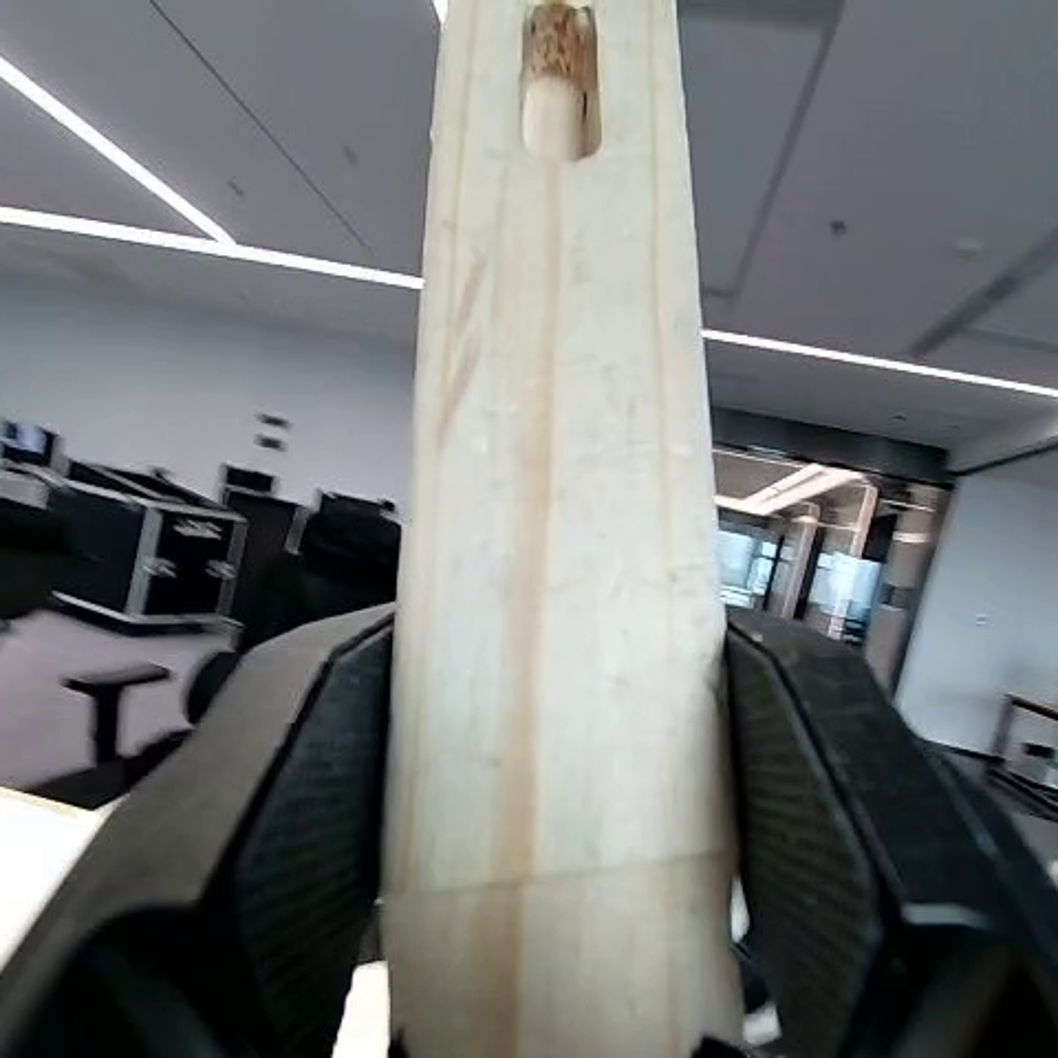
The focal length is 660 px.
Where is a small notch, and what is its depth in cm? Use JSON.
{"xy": [558, 100], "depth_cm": 10.2}
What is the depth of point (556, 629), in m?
0.078
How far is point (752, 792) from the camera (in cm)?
7.1
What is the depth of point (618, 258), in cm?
9.3
